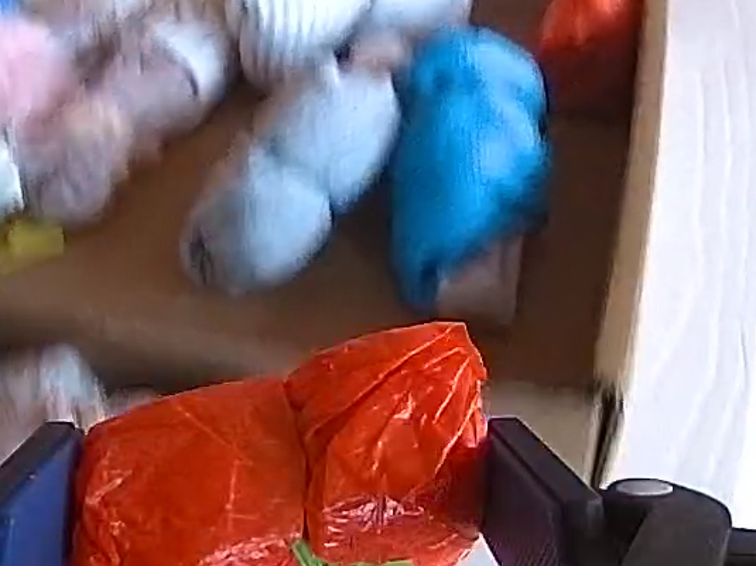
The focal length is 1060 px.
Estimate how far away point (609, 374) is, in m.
0.214
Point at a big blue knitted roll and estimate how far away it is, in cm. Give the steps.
Position in the image: (472, 147)
Opposite edges: (390, 171), (548, 171)
Apparent size = 548 - 390 = 158 px
Real size: about 4.5 cm
Depth = focal length * real size / apparent size = 1060 * 4.5 / 158 = 30.2 cm
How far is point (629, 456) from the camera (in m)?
0.256
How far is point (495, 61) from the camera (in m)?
0.302
